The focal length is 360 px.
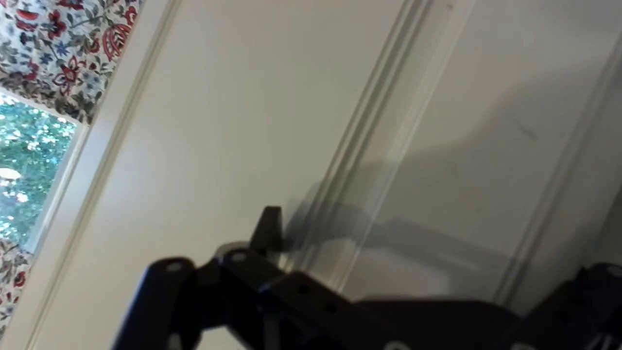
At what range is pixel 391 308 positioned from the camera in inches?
3.62

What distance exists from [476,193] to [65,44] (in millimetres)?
685

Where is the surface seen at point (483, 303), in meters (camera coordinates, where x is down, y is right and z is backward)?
(0.034, 0.045, -0.094)

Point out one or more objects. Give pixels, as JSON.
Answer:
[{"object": "white panelled cupboard door", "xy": [218, 121]}]

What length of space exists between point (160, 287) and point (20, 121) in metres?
0.706

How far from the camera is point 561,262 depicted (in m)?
0.108

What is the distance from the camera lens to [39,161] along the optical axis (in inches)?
24.48

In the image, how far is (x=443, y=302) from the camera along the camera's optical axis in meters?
0.095

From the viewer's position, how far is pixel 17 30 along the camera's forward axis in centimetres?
56.5

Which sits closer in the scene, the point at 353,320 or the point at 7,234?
the point at 353,320

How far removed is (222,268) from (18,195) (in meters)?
0.701

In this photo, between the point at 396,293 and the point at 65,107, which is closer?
the point at 396,293

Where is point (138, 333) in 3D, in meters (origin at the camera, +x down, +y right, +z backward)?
(0.036, -0.040, -0.082)

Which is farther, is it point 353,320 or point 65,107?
point 65,107

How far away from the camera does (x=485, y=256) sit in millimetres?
117

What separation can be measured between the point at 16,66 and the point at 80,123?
0.125 meters

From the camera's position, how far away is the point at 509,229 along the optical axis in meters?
0.115

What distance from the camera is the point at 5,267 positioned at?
0.594 m
